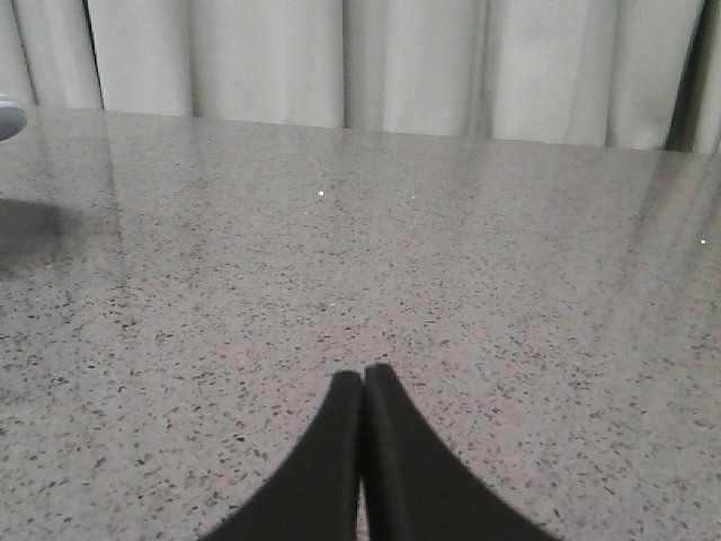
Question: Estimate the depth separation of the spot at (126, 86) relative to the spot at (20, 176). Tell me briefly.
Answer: The spot at (126, 86) is 180 millimeters farther back.

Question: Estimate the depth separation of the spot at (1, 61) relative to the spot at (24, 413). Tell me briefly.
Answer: The spot at (1, 61) is 386 millimeters farther back.

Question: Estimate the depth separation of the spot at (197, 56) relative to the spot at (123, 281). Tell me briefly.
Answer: The spot at (197, 56) is 300 millimeters farther back.

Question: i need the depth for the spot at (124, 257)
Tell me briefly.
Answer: The spot at (124, 257) sits about 319 millimeters away.

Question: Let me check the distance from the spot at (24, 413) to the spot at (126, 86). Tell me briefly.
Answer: 479 millimeters

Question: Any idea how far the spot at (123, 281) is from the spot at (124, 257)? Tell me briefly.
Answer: I get 29 millimeters.

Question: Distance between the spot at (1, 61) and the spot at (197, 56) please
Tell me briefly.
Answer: roughly 209 millimeters

